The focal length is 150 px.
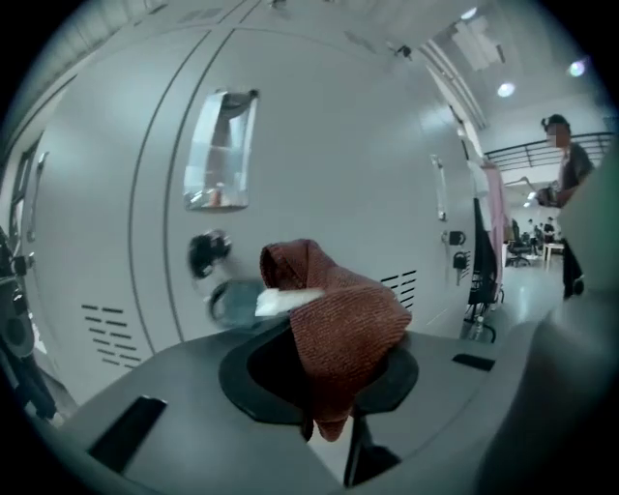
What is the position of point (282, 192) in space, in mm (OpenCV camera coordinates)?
(-19, -38, 98)

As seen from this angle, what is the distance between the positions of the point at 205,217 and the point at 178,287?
5.2 centimetres

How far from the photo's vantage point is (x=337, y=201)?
0.370 ft

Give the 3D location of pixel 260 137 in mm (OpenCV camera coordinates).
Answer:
(-36, -80, 89)

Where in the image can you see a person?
(565, 192)

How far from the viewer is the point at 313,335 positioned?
6.3 centimetres

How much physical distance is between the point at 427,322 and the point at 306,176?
10.78 inches

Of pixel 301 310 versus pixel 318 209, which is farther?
pixel 318 209

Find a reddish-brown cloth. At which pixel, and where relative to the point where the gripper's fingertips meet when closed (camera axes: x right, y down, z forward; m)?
(339, 324), offset (0.006, -0.018, -0.049)

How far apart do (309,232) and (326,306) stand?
5.6cm

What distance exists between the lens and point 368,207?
124mm

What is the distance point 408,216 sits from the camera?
14.5 centimetres

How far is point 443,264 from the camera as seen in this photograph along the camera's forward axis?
0.19m

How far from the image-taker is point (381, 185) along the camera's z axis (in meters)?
0.13

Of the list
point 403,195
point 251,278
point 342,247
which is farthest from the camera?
point 403,195

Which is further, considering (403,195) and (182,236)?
(403,195)

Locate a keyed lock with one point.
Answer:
(207, 252)

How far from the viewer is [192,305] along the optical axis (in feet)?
0.27

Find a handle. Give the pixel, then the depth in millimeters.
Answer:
[221, 149], 81 millimeters

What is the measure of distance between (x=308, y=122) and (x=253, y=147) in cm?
5.2

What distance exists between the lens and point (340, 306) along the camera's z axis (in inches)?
2.57
